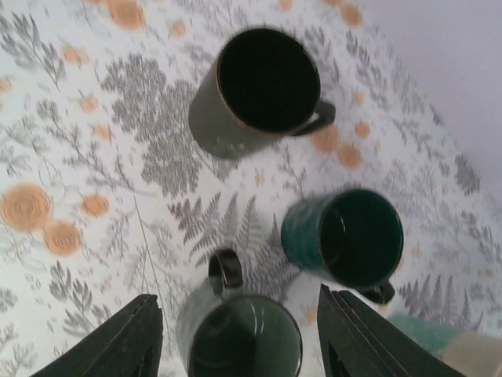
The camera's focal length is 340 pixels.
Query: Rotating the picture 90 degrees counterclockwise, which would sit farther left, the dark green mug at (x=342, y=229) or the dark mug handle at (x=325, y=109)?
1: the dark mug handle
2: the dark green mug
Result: 1: the dark mug handle
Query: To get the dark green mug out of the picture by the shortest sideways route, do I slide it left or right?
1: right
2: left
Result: 1: right
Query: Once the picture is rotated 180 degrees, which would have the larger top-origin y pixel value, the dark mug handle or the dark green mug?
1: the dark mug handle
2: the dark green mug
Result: 1: the dark mug handle
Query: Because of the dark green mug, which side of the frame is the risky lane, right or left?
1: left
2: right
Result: 2: right
